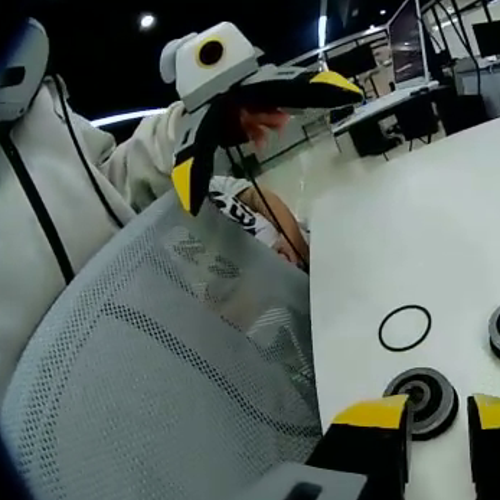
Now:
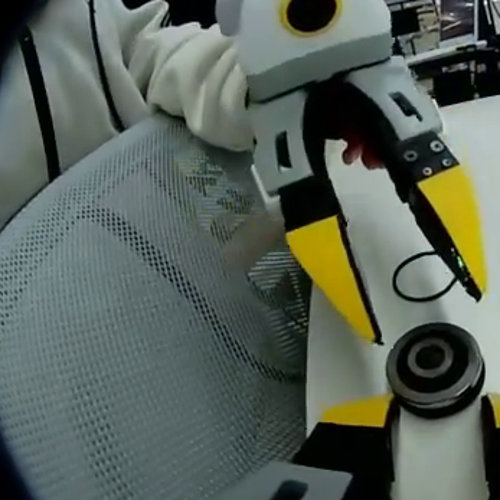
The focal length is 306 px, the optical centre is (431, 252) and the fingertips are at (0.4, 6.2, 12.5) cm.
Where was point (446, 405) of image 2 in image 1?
[428, 431]
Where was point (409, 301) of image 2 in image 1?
[393, 351]
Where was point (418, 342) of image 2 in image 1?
[403, 385]
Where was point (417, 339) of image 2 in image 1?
[402, 382]
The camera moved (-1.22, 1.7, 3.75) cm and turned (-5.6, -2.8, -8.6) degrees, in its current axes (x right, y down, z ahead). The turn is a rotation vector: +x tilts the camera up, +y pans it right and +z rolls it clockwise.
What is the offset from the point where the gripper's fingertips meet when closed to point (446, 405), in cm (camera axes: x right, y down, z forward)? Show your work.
In image 1: (428, 431)
Lens distortion: too large to triangulate
Estimated depth ≈ 10.8 cm
Right of the camera ≈ 0.6 cm
Down from the camera ≈ 5.9 cm
Offset = (right, down, depth) - fingertips = (0.6, 5.9, 10.8) - (0.4, 6.2, 12.5) = (0.2, -0.3, -1.7) cm
Between the fingers? yes
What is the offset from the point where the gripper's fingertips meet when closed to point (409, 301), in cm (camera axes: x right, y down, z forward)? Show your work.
In image 1: (393, 351)
Lens distortion: too large to triangulate
Estimated depth ≈ 17.7 cm
Right of the camera = (x - centre x) * depth / focal length = (409 - 431) * 17.7 / 306 = -1.3 cm
Down from the camera = (y - centre y) * depth / focal length = (301 - 252) * 17.7 / 306 = 2.8 cm
Offset = (right, down, depth) - fingertips = (-1.3, 2.8, 17.7) - (0.4, 6.2, 12.5) = (-1.7, -3.4, 5.2) cm
Between the fingers? no
